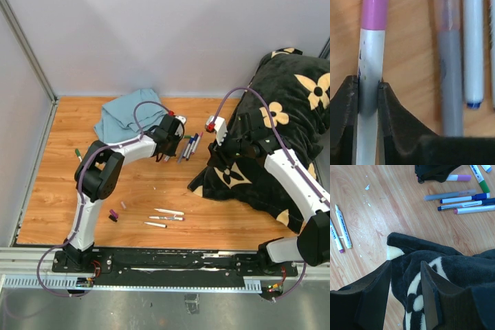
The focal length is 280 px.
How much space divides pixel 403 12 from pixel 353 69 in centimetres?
4.0

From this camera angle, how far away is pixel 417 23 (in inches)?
5.78

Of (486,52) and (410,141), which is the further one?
(486,52)

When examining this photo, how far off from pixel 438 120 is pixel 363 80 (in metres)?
0.051

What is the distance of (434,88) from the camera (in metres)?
0.158

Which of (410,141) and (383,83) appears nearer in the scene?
(410,141)

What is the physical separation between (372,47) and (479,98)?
0.062m

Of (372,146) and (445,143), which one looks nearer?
(445,143)

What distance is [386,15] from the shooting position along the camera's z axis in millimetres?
135

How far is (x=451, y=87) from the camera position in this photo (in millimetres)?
151

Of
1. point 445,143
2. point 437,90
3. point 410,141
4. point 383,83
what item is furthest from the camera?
point 437,90

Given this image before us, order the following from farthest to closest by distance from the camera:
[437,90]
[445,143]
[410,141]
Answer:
1. [437,90]
2. [410,141]
3. [445,143]

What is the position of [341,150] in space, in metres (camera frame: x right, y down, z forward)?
(-0.019, 0.019, 0.077)

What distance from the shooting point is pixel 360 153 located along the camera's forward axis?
0.152 meters

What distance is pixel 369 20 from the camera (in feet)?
0.430

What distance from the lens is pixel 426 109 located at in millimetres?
161

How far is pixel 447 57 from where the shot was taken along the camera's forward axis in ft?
0.479

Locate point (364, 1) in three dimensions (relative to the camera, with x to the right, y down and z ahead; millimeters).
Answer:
(-23, -39, 131)

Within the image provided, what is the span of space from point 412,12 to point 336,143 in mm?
94

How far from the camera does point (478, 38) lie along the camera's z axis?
145 millimetres

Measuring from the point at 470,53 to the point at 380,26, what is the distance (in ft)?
0.157

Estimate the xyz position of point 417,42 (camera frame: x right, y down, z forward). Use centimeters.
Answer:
(0.3, -2.1, 15.0)
